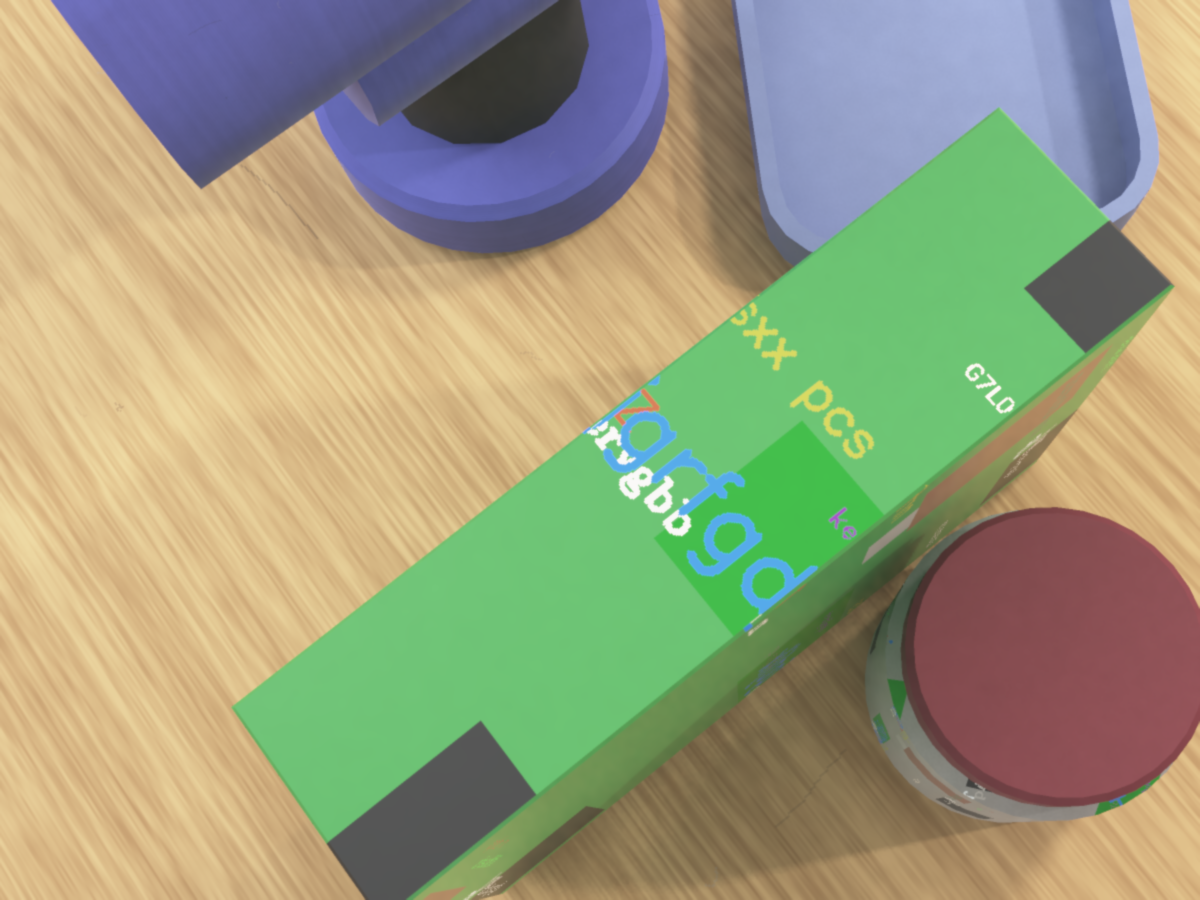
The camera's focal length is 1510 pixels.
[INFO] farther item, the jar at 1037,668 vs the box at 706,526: the jar
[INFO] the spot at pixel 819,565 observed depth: 12.4 inches
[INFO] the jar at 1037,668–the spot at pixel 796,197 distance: 7.8 inches
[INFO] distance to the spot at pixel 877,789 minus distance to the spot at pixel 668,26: -2.8 inches
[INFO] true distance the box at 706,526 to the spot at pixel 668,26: 10.5 inches
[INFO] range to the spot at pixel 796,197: 20.0 inches
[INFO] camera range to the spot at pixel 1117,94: 19.7 inches
